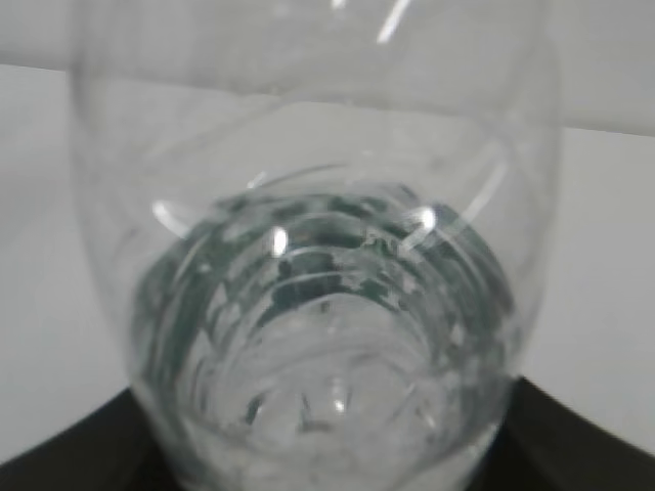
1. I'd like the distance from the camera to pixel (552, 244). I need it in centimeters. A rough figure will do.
33 cm
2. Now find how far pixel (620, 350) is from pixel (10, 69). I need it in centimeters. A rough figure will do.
63 cm
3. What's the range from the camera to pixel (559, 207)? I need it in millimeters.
363 mm
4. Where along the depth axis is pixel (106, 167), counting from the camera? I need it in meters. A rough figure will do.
0.39 m
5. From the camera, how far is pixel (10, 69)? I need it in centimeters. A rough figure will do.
56 cm
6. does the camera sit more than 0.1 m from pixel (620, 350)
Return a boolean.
True
